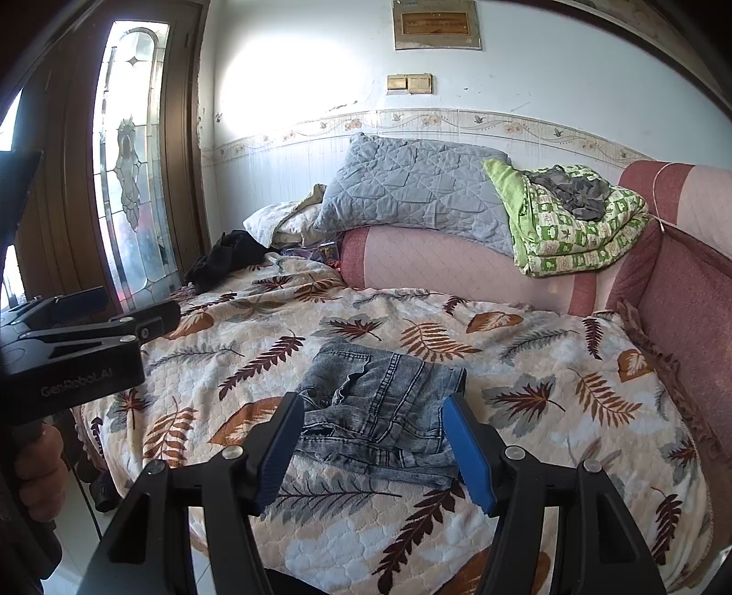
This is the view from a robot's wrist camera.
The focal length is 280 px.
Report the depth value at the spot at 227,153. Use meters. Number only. 1.095
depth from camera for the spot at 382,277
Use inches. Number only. 32.3
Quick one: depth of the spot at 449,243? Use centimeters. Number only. 74.3
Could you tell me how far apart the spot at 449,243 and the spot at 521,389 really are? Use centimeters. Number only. 46.5
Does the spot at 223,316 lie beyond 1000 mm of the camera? nope
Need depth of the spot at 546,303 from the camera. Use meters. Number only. 0.681
